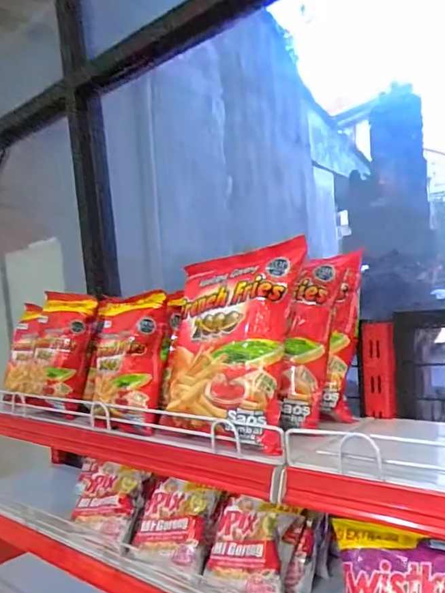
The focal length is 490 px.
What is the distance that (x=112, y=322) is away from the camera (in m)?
0.712

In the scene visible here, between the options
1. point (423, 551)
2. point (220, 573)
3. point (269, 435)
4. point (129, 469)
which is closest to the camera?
point (423, 551)

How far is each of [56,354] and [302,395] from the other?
41.2 centimetres

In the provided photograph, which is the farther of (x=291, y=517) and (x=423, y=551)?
(x=291, y=517)

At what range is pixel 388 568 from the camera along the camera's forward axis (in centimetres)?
45.1

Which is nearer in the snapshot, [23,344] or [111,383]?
[111,383]

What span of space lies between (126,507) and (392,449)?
1.352 feet

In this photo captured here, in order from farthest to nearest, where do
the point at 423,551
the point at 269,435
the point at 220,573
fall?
the point at 220,573 > the point at 269,435 > the point at 423,551

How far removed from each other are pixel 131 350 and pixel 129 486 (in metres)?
0.238

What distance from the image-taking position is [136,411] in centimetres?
65.0

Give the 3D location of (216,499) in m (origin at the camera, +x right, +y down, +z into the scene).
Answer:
(-0.009, 0.283, 0.660)

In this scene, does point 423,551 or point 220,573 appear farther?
point 220,573

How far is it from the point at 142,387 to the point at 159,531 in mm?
213

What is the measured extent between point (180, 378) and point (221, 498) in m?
0.187

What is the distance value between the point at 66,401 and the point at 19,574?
624mm

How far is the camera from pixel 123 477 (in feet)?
2.512

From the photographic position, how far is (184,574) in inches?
24.16

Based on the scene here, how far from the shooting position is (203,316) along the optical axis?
0.626m

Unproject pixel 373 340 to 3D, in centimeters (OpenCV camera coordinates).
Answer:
(20.8, 6.2, 67.1)

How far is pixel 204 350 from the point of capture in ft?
1.981

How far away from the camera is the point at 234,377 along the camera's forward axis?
0.547m

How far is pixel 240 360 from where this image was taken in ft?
1.817

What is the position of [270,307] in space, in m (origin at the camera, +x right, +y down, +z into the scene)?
(0.057, 0.013, 0.574)
